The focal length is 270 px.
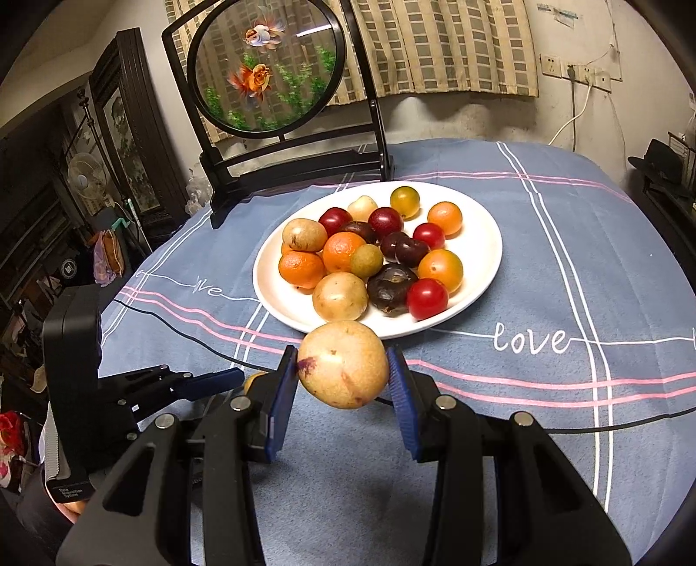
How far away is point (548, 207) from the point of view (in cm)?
25.6

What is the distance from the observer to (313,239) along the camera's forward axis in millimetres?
241

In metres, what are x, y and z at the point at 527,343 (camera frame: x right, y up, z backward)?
(0.139, -0.045, -0.166)

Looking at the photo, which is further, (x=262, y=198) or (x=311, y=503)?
(x=262, y=198)

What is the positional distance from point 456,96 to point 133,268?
2241 mm

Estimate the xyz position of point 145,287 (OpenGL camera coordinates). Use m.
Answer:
(-0.345, -0.006, -0.368)

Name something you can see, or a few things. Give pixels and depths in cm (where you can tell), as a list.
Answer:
- table [565,304]: 17.1 cm
- fish-screen stand [296,157]
- plate [486,261]: 21.0 cm
- larger round fruit [343,363]: 10.2 cm

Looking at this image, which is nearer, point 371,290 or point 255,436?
point 255,436

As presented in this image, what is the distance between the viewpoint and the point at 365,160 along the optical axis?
0.415 meters

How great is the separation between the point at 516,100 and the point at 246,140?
1.211m

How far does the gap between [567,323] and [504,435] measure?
0.165 m

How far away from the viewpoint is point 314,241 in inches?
9.50

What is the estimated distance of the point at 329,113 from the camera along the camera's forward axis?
904 millimetres

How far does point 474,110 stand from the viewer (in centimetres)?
75.0

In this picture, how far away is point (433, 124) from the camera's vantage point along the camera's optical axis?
0.855m

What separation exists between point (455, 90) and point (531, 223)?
2.496 ft

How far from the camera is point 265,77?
33.3 centimetres

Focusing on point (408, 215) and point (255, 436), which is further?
point (408, 215)
